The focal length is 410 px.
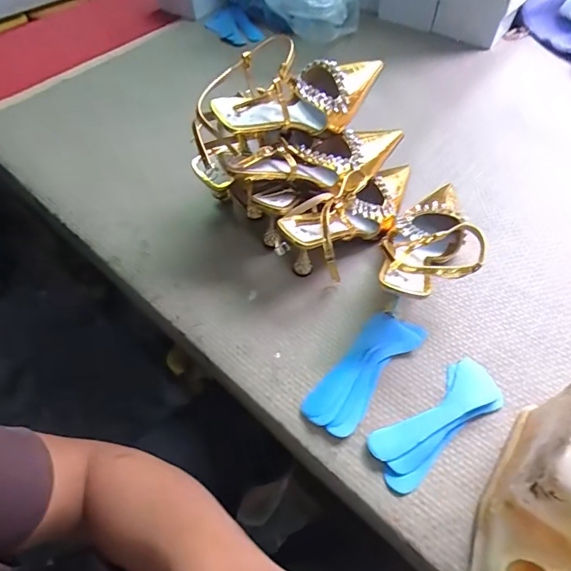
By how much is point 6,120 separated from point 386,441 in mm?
1125

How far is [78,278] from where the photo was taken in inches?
52.36

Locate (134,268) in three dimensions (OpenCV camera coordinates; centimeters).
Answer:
(-20.9, -2.3, 57.3)

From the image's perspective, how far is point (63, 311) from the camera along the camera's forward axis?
4.640ft

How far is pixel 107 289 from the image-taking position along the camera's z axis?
134.8cm

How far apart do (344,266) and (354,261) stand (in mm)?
15

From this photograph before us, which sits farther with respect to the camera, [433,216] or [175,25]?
[175,25]

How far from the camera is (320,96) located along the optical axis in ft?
1.687

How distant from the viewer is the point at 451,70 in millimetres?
794

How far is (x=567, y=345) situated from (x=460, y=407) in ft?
0.552

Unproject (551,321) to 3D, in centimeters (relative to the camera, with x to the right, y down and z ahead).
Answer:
(32.4, 4.3, 50.2)

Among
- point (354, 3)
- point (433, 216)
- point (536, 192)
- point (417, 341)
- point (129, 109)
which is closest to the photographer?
point (417, 341)

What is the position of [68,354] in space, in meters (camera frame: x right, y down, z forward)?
(-0.780, 0.248, 1.486)

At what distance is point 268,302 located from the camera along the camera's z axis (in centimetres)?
53.2

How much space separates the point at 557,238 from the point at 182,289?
0.527 m

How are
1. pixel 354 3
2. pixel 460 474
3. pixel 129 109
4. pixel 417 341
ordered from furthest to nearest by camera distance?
pixel 129 109
pixel 354 3
pixel 417 341
pixel 460 474

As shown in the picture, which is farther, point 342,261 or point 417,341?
point 342,261

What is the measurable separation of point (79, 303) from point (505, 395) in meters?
1.335

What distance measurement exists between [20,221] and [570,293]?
1.332m

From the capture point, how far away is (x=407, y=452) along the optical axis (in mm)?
406

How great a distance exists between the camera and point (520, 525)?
13.38 inches

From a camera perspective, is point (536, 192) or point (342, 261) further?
point (536, 192)

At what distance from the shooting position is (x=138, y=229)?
610 millimetres
